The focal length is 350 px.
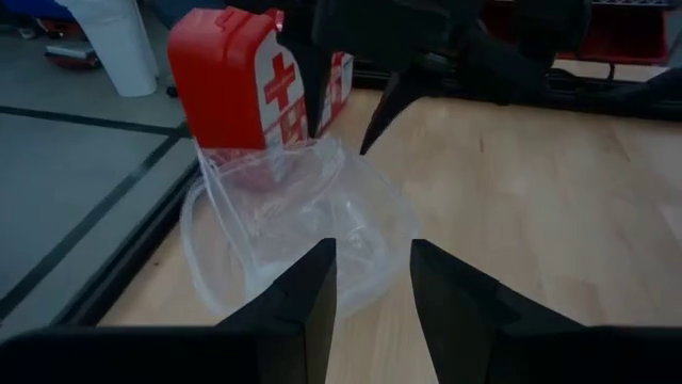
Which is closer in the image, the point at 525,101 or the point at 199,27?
the point at 199,27

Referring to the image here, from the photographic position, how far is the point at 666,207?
34.7 cm

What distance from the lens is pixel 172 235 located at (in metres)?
0.332

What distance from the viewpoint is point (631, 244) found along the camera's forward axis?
1.031 feet

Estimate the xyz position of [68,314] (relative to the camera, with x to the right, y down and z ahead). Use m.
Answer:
(-0.206, 0.089, 0.256)

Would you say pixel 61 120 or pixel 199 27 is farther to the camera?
pixel 61 120

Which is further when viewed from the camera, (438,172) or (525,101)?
(525,101)

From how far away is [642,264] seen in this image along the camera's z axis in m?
0.299

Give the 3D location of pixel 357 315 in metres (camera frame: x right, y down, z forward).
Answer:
(0.011, 0.094, 0.271)

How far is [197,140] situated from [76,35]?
132.51 inches

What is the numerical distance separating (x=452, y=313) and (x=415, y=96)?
173 millimetres

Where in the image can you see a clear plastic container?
(299, 229)

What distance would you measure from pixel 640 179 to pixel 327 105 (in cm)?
36.5

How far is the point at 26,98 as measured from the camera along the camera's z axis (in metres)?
2.211

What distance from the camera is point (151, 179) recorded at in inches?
64.13

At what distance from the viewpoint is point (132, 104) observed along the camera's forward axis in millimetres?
2136

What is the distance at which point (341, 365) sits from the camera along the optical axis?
0.243m

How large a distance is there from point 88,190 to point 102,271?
1622mm
